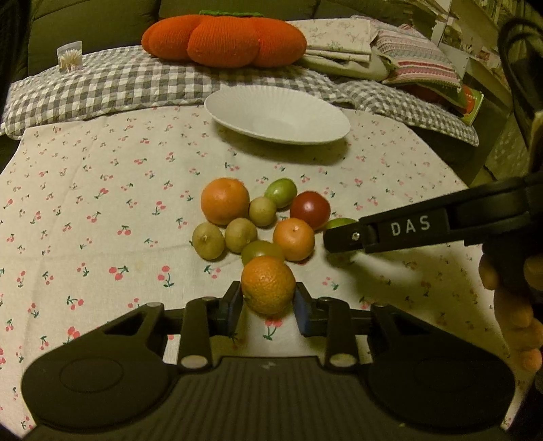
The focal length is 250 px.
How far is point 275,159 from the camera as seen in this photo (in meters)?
0.306

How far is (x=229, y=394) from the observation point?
4.8cm

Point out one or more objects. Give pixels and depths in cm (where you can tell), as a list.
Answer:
- grey checked cushion (102, 92): 32.7 cm
- red tomato (311, 209): 22.2 cm
- white plate (238, 102): 37.0 cm
- toothpick holder (70, 57)
- orange pumpkin-shaped pillow (224, 37): 34.0 cm

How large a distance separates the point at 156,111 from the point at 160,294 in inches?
12.84

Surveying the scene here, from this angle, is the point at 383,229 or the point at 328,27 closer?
the point at 383,229

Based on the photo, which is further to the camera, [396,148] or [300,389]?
[396,148]

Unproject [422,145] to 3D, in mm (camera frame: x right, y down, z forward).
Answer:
(315, -169, 425)

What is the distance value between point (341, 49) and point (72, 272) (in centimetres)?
73.5

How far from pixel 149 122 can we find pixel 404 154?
43.8 centimetres

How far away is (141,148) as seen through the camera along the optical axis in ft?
0.954

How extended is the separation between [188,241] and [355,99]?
54.4cm

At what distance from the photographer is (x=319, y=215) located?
0.732ft

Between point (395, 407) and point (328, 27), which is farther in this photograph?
point (328, 27)

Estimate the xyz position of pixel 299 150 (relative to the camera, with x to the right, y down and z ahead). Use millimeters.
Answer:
(44, -109, 340)

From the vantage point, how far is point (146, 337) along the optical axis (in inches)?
2.65

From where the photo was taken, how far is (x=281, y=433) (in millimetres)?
38

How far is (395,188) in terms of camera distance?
311 mm

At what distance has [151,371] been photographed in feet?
0.171
